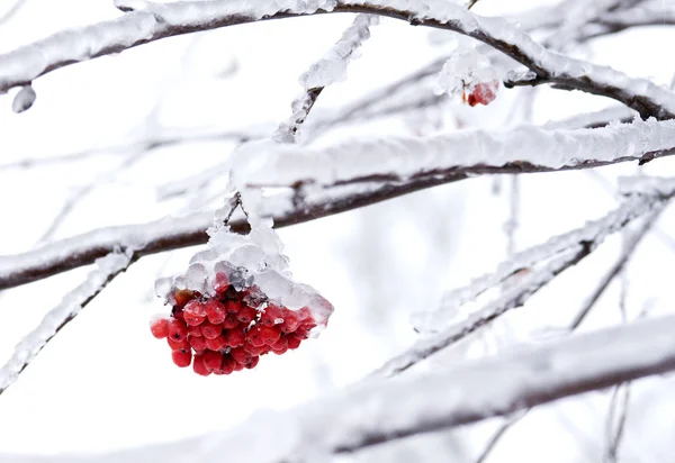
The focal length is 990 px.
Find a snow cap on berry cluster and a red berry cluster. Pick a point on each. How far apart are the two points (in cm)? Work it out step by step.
Snow cap on berry cluster: at (249, 268), depth ≈ 44.1 cm
Red berry cluster: at (228, 328), depth ≈ 46.3 cm
Gap across the image ≈ 3.1 cm
Depth gap = 46.3 − 44.1 = 2.2 cm
Total distance = √(gap across the image² + depth gap²) = √(3.1² + 2.2²) = 3.8 cm
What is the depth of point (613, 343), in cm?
27.2
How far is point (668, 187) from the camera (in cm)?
58.0
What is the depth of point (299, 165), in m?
0.286
